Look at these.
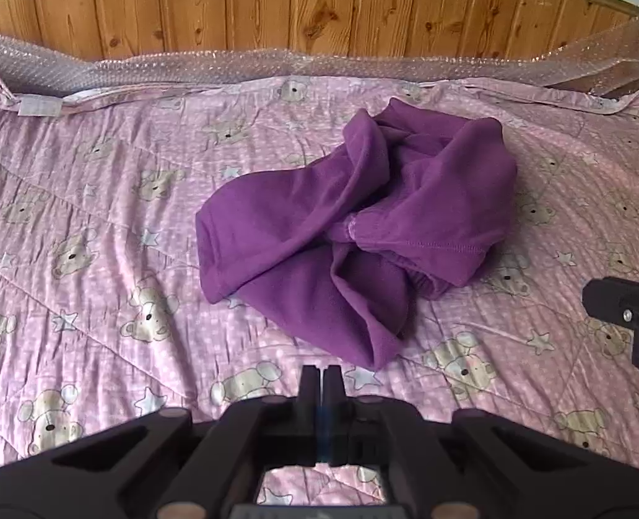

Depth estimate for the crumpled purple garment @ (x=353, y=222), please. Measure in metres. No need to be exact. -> 0.38 m
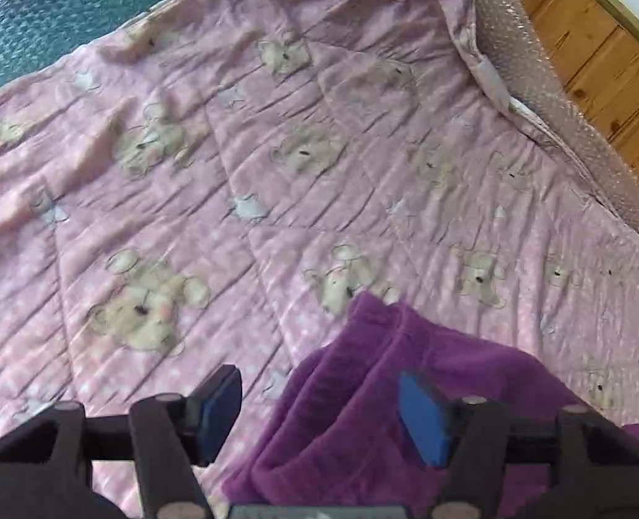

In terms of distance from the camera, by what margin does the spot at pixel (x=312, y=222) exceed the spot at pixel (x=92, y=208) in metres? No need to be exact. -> 0.07 m
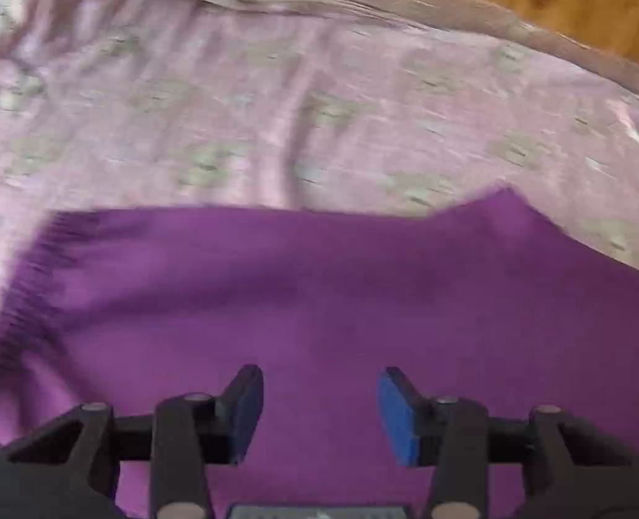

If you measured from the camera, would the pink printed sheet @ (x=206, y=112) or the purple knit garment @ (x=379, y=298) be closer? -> the purple knit garment
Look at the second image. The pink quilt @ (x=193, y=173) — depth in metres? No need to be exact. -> 0.30 m
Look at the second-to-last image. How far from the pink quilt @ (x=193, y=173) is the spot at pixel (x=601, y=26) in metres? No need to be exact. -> 0.50 m
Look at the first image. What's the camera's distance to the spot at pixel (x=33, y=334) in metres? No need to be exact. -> 0.36 m
